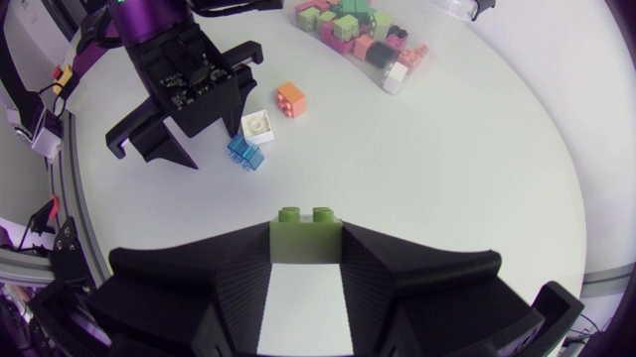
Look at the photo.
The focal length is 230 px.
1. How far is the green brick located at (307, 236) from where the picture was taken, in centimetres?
9.3
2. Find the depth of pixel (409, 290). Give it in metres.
0.038
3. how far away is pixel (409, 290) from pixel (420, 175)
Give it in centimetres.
24.5
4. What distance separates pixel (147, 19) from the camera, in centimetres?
9.0
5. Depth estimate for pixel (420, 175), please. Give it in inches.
10.0
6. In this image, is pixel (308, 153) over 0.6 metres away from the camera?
No.
